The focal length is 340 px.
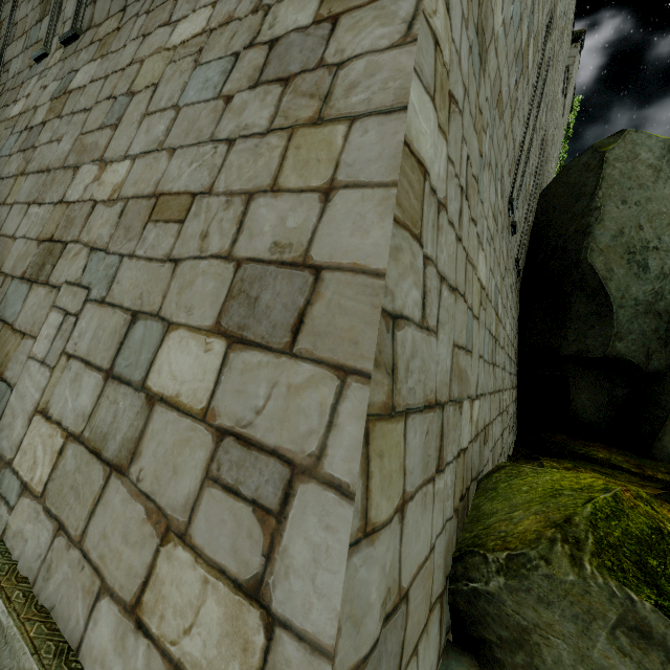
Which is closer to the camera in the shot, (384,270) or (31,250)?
(384,270)

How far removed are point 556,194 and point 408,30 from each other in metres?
11.2

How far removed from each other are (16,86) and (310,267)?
7.15 m

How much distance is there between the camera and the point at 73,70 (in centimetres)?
388

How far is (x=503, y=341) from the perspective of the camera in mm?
5566

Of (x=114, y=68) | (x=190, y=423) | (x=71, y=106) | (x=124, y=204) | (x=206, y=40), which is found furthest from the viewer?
(x=71, y=106)

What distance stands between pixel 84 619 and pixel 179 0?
14.4ft

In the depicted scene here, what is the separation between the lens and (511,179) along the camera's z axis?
5785mm

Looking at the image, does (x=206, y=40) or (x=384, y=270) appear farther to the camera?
(x=206, y=40)

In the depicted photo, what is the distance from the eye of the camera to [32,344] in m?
2.28

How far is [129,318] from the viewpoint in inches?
72.1

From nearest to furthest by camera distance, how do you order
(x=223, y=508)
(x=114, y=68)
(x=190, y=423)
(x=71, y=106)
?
(x=223, y=508)
(x=190, y=423)
(x=114, y=68)
(x=71, y=106)

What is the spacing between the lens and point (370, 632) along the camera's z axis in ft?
3.40

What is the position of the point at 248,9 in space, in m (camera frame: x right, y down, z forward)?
(-0.58, -2.20, 2.27)

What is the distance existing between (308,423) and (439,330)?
98 centimetres

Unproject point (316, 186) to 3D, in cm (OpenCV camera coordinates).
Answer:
(-8, -64, 145)

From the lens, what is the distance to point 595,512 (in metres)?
1.94

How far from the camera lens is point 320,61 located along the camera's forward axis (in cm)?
171

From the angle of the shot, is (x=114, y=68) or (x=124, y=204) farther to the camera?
(x=114, y=68)

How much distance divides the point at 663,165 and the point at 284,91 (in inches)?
449

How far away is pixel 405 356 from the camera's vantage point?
1.28m

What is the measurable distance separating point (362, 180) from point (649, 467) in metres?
10.5

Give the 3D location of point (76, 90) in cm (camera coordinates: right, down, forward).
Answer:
(-275, -260, 356)
